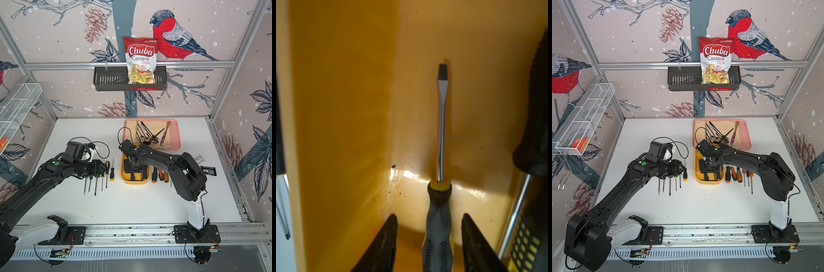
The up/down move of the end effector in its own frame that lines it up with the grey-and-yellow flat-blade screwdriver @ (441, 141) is 4 centimetres up.
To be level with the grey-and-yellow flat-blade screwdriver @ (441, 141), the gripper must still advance 3 centimetres.
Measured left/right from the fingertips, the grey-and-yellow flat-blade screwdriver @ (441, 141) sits 1 centimetre right.
